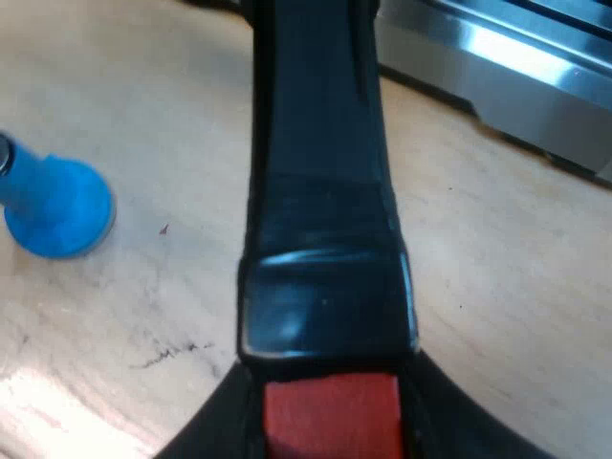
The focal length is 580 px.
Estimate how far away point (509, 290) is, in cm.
27.2
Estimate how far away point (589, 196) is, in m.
0.282
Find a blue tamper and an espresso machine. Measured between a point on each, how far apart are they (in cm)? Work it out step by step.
Blue tamper: at (53, 206), depth ≈ 25.9 cm
Espresso machine: at (516, 67), depth ≈ 24.5 cm
Gap in the image plane ≈ 20.7 cm
Depth gap = 25.9 − 24.5 = 1.4 cm
Total distance = √(gap in the image plane² + depth gap²) = √(20.7² + 1.4²) = 20.7 cm
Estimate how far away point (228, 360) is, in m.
0.270
